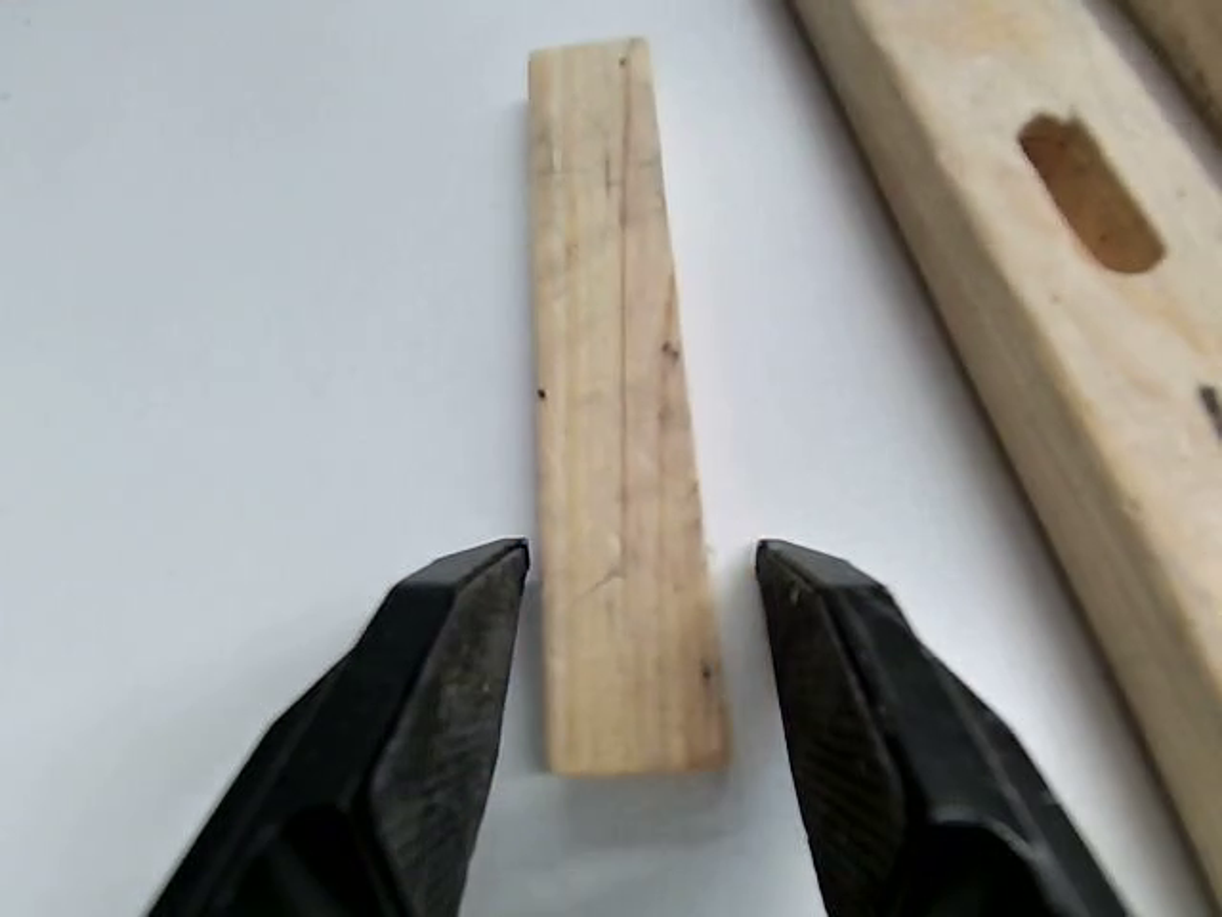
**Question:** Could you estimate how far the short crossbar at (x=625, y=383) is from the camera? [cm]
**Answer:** Approximately 10.3 cm.

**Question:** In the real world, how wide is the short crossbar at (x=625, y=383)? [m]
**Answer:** 0.027 m or so.

